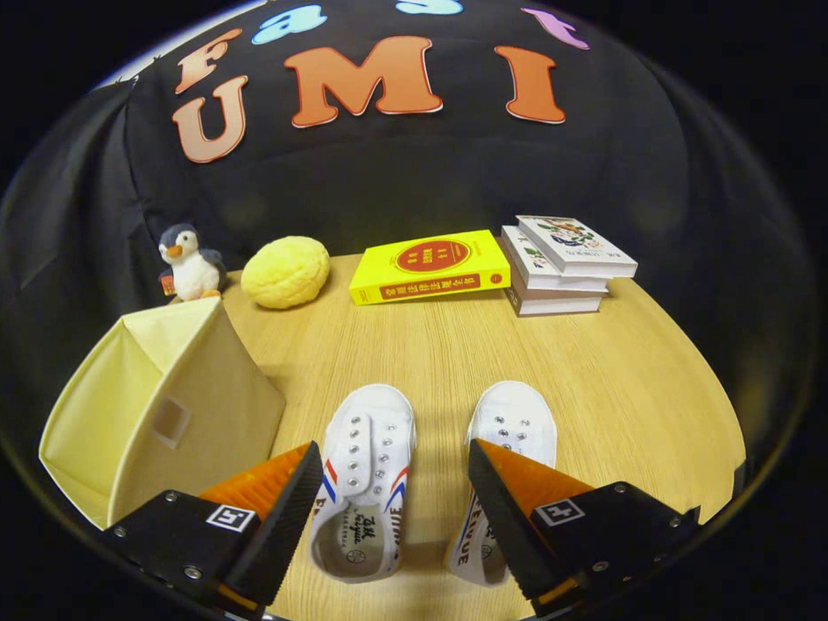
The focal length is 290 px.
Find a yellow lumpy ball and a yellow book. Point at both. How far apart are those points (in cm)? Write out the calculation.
Yellow lumpy ball: pixel (285, 270), depth ≈ 45.4 cm
Yellow book: pixel (429, 266), depth ≈ 45.6 cm
Offset in the image plane ≈ 23.9 cm
Depth offset = 45.6 - 45.4 = 0.2 cm
Total distance = sqrt(offset in the image plane^2 + depth offset^2) = sqrt(23.9^2 + 0.2^2) = 23.9 cm
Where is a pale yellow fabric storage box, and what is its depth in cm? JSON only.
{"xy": [170, 411], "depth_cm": 15.1}
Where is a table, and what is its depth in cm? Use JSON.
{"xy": [612, 371], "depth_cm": 28.6}
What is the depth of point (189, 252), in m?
0.497
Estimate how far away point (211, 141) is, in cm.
51.7
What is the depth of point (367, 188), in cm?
62.5
